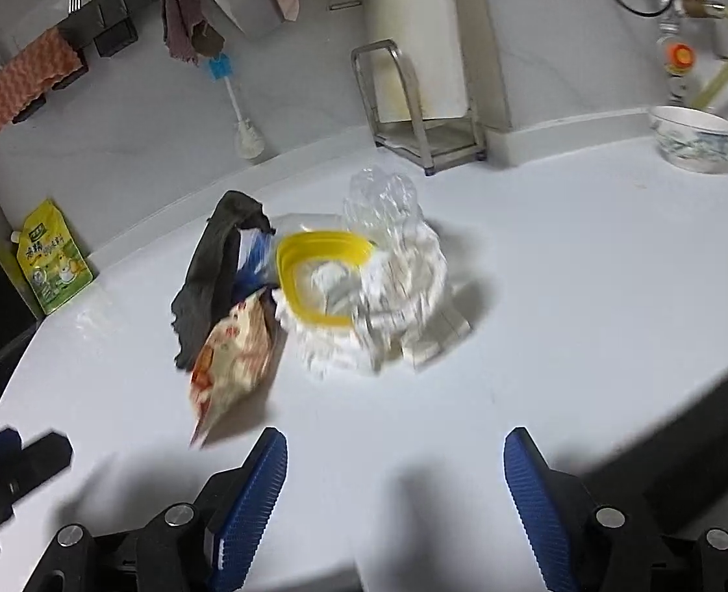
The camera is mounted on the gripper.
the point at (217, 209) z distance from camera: 0.262 meters
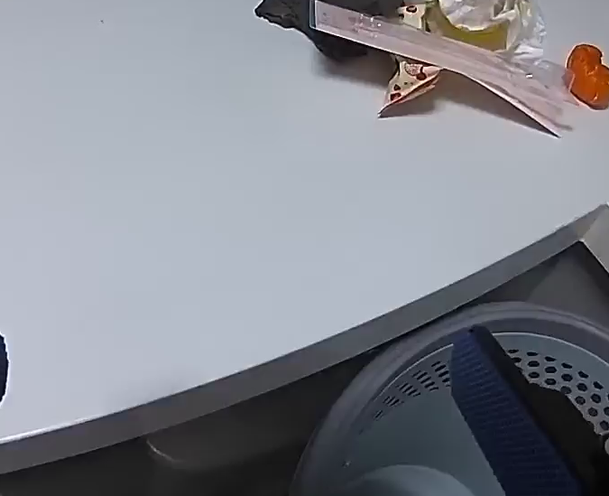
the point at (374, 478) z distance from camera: 0.492 meters
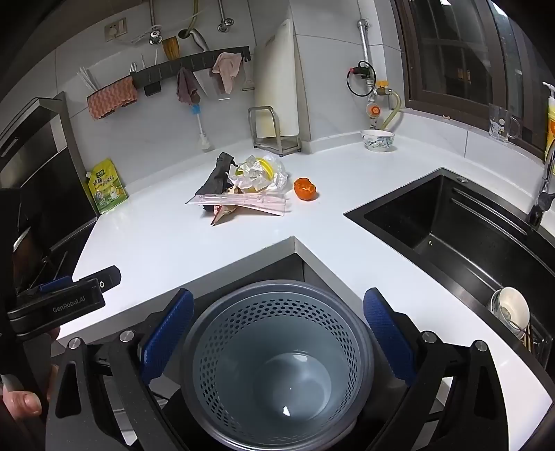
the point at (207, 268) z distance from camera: 0.294 meters
